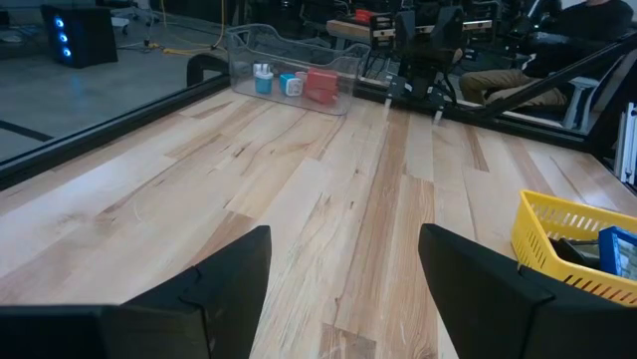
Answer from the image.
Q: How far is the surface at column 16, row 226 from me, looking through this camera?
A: about 271 mm
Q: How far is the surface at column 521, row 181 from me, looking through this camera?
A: about 488 mm
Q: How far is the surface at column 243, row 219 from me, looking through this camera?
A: about 323 mm
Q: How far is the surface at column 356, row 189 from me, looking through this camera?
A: about 400 mm
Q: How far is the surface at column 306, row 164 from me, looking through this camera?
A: about 433 mm
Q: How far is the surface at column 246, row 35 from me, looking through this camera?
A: about 614 mm
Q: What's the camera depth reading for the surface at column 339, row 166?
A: about 442 mm
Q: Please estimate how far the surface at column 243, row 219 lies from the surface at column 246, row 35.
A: about 437 mm
